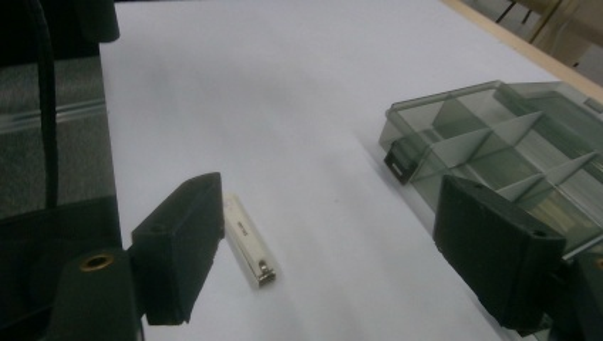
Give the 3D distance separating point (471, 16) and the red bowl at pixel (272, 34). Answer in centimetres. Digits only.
not visible
How far into the scene is point (292, 151), counting from the camera, in centimetres? Digits only.
25.6
